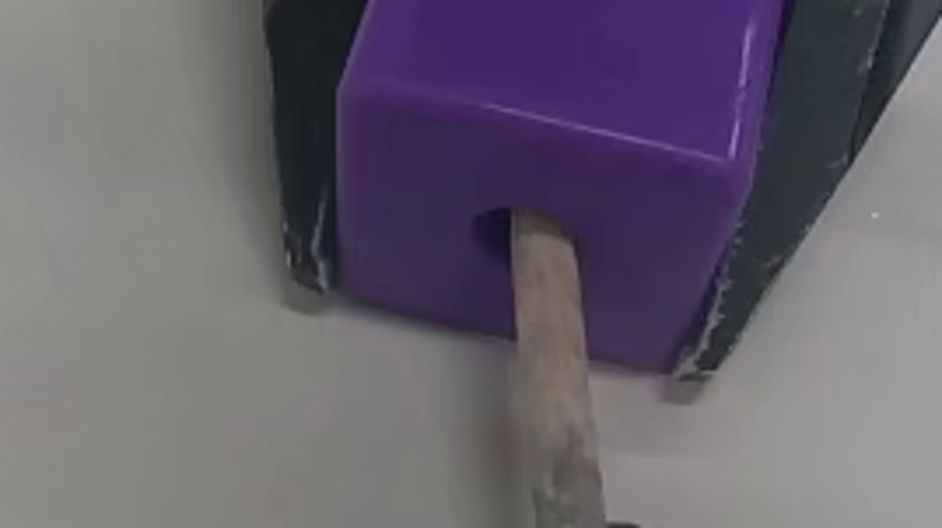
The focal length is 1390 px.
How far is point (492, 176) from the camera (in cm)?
9.8
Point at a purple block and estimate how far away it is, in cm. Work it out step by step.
Location: (562, 57)
Endpoints: (359, 37), (759, 129)
Size in the image = √((759 - 359)² + (129 - 37)²) = 410 px
Actual size ≈ 2.8 cm
Depth = focal length × actual size / size in the image = 1390 × 2.8 / 410 = 9.5 cm
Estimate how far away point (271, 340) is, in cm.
11.2
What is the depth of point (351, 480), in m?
0.107
